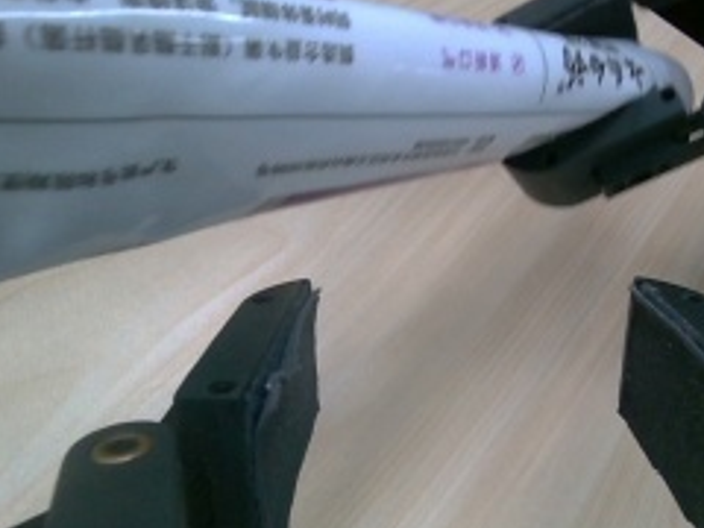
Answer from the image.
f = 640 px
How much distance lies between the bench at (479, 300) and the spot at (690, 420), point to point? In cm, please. About 14.4cm.
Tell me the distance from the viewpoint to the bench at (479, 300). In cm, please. The bench at (479, 300) sits about 22.1cm away.
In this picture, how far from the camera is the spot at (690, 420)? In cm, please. 7.7cm, roughly.
